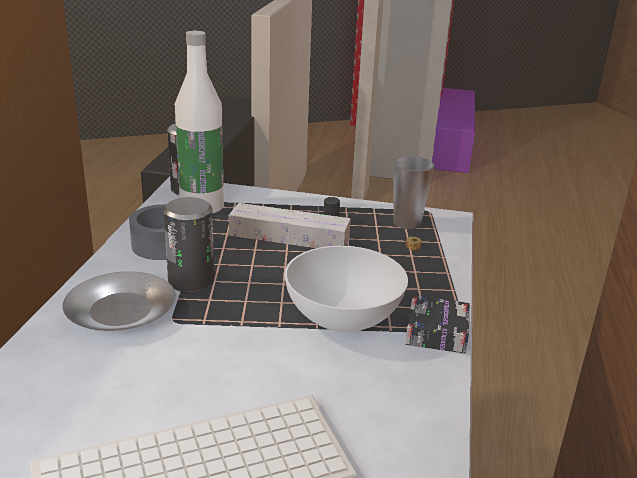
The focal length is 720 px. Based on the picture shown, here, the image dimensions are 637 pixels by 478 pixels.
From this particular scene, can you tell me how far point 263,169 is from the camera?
103.92 inches

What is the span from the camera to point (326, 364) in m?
0.897

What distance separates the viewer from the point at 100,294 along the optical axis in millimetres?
1005

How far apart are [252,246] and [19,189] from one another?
0.415m

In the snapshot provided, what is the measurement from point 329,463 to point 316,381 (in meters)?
0.150

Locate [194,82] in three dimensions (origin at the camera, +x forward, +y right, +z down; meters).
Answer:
(1.161, -0.198, -0.251)

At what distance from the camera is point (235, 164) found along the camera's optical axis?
239.4 centimetres

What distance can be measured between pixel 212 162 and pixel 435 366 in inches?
21.08

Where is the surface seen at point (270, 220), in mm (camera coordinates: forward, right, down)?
(1157, -77, -30)

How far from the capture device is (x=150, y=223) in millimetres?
1168

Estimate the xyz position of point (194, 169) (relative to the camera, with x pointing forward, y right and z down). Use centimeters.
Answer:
(121.2, -20.7, -11.6)

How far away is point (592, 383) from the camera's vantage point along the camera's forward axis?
1.323m

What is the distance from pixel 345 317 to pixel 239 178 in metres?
1.621

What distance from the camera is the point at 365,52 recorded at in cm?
282.5

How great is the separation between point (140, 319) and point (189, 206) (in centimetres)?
16.5

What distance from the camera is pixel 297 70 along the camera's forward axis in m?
2.907

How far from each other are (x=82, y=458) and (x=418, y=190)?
27.06 inches

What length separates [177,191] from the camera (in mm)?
1310
